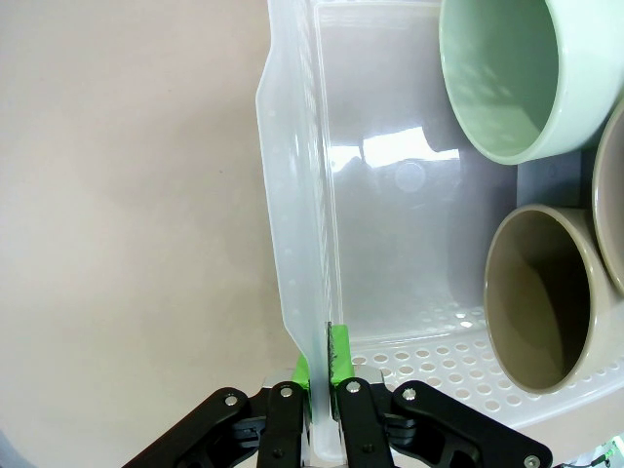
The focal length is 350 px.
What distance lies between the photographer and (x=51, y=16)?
0.148 metres

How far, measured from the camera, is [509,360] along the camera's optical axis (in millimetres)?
145

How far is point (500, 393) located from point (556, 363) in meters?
0.031

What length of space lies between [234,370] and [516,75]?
23.1cm

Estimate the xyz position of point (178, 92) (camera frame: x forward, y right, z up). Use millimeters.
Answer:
(164, -69, 76)

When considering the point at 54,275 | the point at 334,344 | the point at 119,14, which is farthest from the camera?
the point at 54,275

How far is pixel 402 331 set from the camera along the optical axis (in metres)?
0.193

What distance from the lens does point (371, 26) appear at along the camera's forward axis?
0.154 meters

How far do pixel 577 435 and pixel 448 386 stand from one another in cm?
23.9

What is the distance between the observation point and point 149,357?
0.700 feet

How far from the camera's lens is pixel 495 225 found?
0.179 m

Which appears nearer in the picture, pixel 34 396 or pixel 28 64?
pixel 28 64

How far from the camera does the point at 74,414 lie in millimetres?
243

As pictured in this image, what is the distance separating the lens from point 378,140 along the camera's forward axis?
17.1 centimetres

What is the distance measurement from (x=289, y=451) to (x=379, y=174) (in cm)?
13.7

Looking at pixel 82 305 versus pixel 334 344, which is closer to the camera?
pixel 334 344

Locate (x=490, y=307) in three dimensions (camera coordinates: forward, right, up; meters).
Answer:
(0.162, 0.091, -0.035)

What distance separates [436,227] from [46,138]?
0.242 metres

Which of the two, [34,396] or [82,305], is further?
[34,396]

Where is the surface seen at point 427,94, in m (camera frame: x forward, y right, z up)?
(0.164, 0.059, 0.074)

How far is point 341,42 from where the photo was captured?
15.6cm

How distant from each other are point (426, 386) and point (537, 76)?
144 millimetres

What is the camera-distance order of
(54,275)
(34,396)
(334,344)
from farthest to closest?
1. (34,396)
2. (54,275)
3. (334,344)
